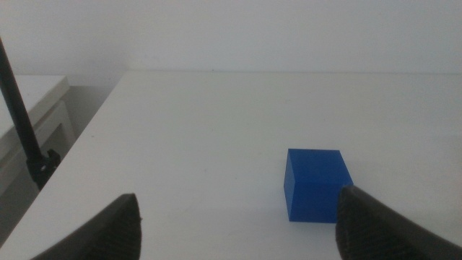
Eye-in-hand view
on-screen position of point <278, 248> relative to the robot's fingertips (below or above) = Below
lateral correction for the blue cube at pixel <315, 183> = Right by 69 mm
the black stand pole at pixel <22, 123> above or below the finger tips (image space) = Above
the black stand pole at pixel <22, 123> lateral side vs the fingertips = Left
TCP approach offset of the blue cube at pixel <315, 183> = 147 mm
